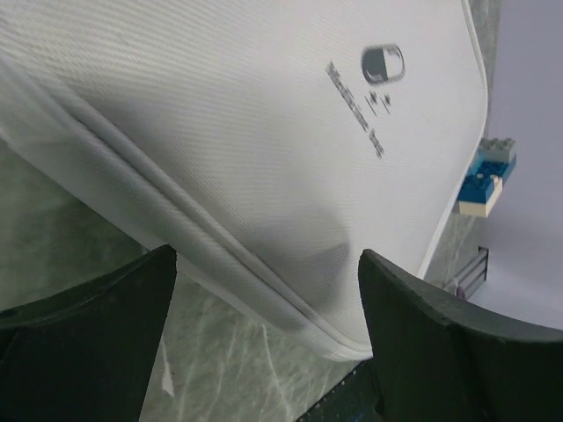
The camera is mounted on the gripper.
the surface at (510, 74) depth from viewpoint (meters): 0.56
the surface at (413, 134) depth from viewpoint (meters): 0.20
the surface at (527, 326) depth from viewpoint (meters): 0.07
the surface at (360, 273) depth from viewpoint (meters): 0.14
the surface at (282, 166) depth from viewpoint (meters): 0.13
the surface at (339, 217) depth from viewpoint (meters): 0.16
